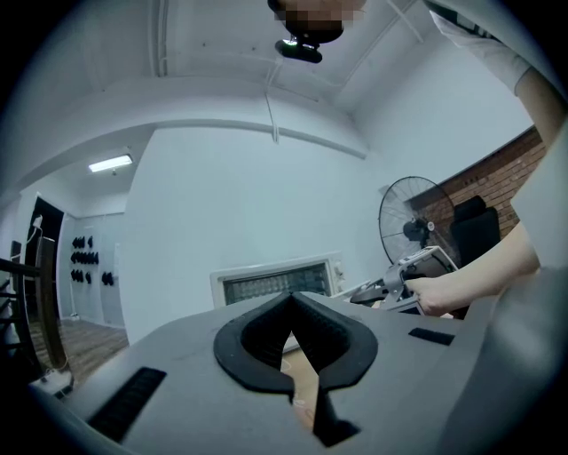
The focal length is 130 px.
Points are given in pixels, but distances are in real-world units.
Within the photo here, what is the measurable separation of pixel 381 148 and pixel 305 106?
46.94 inches

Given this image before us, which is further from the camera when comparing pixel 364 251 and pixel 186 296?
pixel 364 251

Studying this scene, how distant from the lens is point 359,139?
1.506 metres

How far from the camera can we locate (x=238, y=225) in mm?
737

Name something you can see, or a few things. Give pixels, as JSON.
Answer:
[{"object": "oven", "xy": [274, 283]}]

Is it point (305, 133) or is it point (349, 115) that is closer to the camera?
point (305, 133)

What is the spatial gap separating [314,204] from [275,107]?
48.46 inches

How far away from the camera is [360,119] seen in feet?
4.672

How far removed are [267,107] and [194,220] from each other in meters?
1.399

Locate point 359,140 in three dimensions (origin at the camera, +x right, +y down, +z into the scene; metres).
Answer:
(0.971, -1.149, 1.506)

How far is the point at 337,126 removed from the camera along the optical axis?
1694 millimetres

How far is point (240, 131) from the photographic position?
0.966 meters

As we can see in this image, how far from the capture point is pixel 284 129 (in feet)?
3.737

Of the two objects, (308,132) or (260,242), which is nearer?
(260,242)

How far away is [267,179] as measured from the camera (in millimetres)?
919

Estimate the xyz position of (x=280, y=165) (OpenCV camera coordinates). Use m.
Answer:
(-0.062, -0.479, 1.012)

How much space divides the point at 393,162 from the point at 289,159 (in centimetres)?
123.4

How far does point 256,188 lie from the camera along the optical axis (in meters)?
0.862
